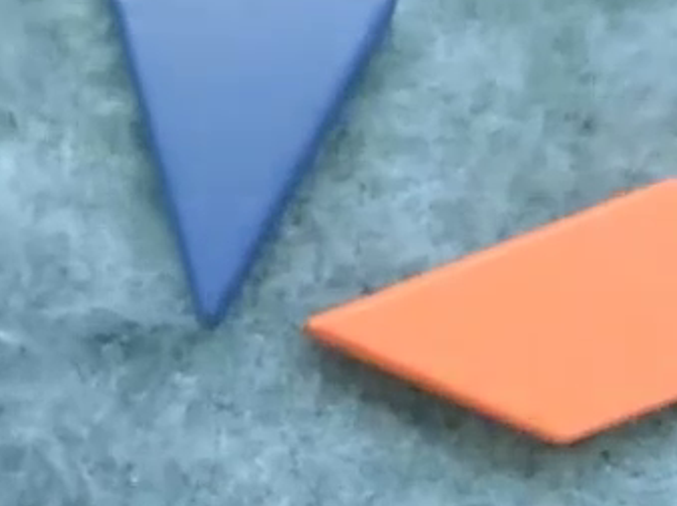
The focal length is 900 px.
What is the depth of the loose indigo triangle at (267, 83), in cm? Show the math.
True size ~ 3.1 cm
Endpoints: (143, 116), (370, 56)
Size in the image = sqrt((370 - 143)**2 + (116 - 56)**2) = 235 px
Depth = focal length * true size / size in the image = 900 * 3.1 / 235 = 11.9 cm
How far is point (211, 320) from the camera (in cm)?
12.2
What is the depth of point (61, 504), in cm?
12.7
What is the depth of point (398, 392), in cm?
12.7
